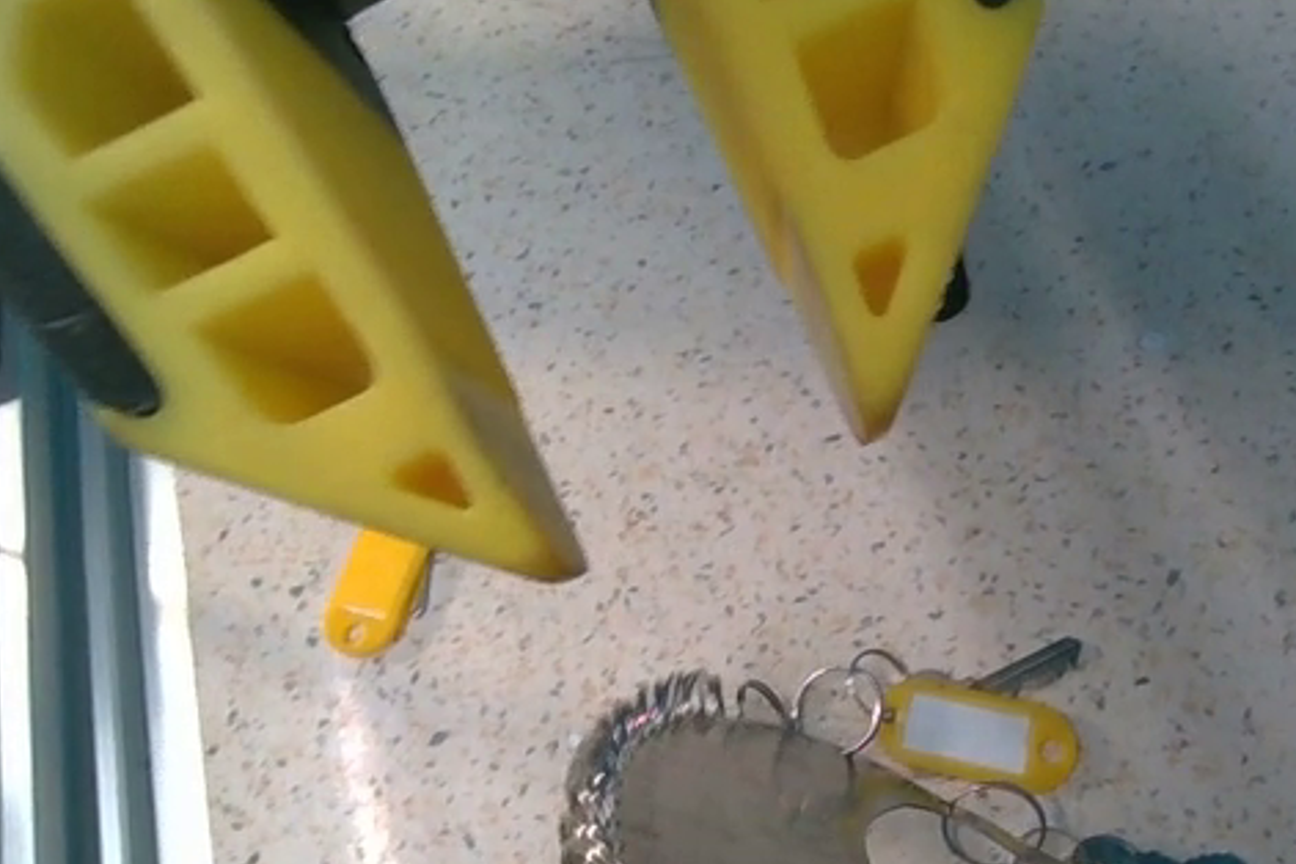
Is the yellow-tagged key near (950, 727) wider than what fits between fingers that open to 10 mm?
Yes
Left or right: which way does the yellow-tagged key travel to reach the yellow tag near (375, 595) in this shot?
Left
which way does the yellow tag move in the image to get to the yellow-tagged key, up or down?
Down
